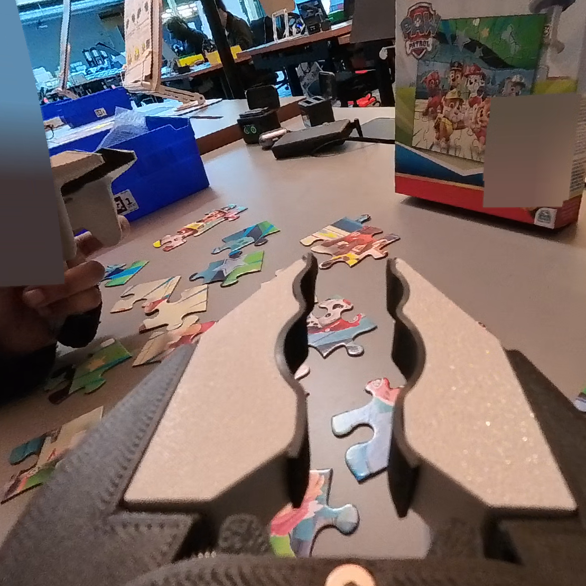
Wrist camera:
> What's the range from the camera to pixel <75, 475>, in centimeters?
7.2
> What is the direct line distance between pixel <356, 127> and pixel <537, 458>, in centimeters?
68.6
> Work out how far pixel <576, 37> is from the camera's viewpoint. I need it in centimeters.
25.1
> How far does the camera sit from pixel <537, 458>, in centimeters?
6.4
